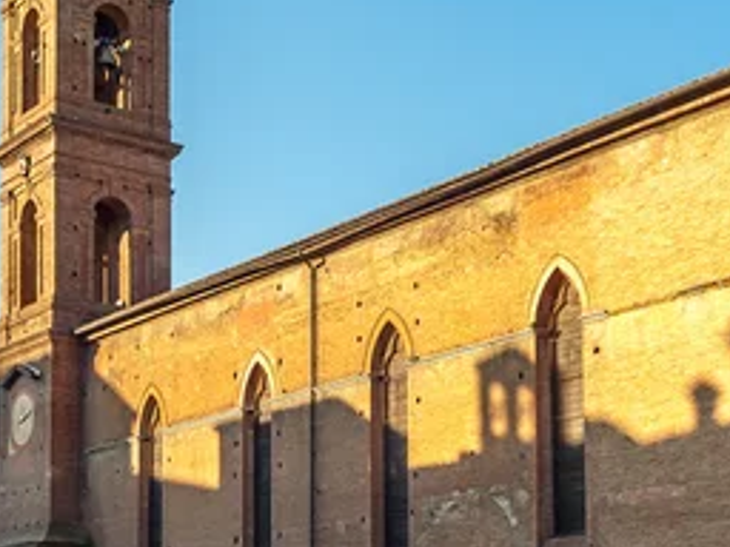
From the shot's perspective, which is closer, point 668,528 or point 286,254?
point 668,528

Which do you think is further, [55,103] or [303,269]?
[55,103]

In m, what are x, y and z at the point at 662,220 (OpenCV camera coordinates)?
(4.92, -0.87, 30.55)

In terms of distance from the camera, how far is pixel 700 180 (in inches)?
1181

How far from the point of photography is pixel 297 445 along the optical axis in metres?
39.9

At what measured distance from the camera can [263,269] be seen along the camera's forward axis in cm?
4175

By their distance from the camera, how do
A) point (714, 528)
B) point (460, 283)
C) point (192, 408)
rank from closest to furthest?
point (714, 528) < point (460, 283) < point (192, 408)

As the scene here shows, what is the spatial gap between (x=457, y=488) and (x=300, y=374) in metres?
6.57

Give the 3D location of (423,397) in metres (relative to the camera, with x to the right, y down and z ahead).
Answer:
(1.14, 2.41, 36.03)

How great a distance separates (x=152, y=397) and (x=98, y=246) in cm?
637

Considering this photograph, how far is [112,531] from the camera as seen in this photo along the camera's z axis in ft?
152

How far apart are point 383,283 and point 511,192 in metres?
4.42

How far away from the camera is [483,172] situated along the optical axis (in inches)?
1365

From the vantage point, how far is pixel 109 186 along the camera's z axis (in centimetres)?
4845

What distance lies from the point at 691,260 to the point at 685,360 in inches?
63.3

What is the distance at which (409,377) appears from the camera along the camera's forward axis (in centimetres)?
3656

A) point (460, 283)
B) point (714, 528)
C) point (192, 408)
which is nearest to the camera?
point (714, 528)

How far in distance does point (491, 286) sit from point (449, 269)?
1486mm

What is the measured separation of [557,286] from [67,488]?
1909 cm

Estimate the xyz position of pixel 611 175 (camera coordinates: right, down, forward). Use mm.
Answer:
(4256, -1698, 31921)

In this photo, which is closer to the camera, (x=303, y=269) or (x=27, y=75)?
(x=303, y=269)

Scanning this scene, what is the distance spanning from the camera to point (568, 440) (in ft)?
107

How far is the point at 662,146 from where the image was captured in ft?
101
